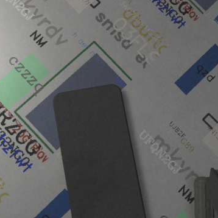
Prompt: Tell me the distance from the camera to the point at (195, 152). Roughly is fine.
Response: about 37 cm

Prompt: In the actual world, the phone near (98, 154) is how far from the point at (195, 152)? Roughly is fine.
Response: about 11 cm

Prompt: Range to the phone near (98, 154)? Roughly is fine.
Response: about 36 cm

Prompt: Is distance camera to the point at (8, 173) smaller than 20 cm? Yes or no?
Response: no

Prompt: From this vantage point, how far off is the point at (103, 26)? Roughly is fine.
Response: about 39 cm

